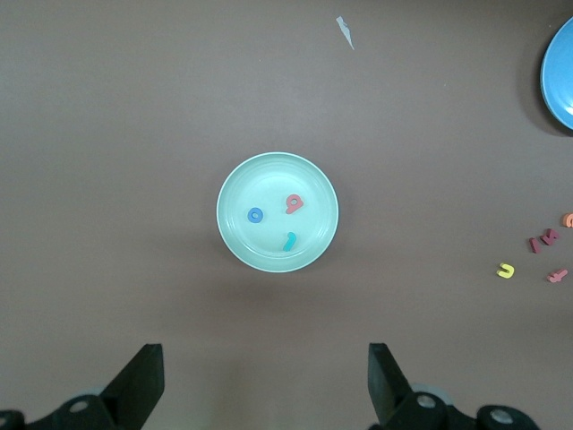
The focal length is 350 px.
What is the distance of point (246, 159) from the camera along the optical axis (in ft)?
1.886

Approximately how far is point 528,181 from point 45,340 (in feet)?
2.940

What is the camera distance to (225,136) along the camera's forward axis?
1.865 feet

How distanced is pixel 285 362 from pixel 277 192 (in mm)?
312

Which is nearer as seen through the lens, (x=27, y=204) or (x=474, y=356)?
(x=27, y=204)

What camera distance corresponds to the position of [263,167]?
0.567m

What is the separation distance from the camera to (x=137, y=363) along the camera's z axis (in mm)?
129

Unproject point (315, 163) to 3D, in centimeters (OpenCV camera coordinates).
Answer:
(4.4, -9.2, 57.8)

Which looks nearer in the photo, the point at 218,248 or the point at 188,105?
the point at 188,105

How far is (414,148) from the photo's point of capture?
57.5cm

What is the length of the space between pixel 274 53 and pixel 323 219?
0.277 metres

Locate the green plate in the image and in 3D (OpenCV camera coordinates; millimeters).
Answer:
[243,184], at (-75, -57, 573)

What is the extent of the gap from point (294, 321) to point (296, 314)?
0.50 inches

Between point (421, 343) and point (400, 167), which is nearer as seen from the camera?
point (400, 167)

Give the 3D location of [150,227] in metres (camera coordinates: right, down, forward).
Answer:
(-0.236, 0.014, 0.590)

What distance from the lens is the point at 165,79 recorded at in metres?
0.553

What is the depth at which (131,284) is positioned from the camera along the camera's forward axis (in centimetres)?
60.6

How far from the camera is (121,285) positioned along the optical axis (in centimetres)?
60.6
